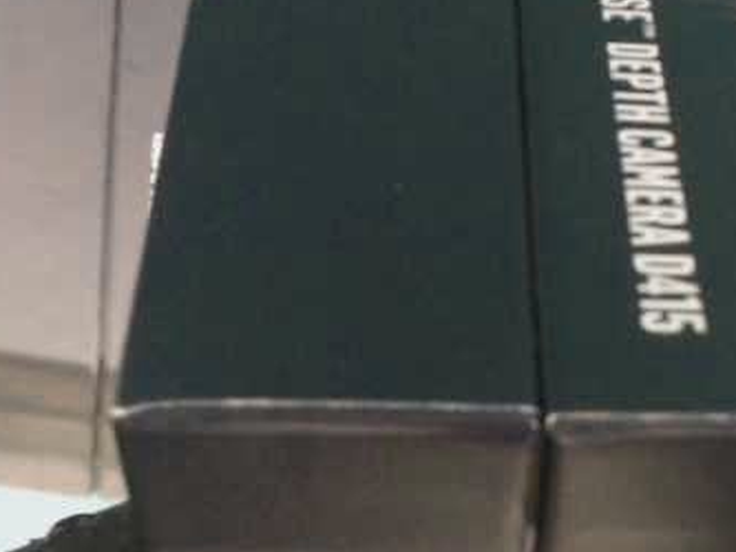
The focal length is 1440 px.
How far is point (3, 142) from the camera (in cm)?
29.5
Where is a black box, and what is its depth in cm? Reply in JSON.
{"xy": [328, 409], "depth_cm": 8.9}
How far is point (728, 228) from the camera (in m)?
0.104
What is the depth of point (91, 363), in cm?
31.3
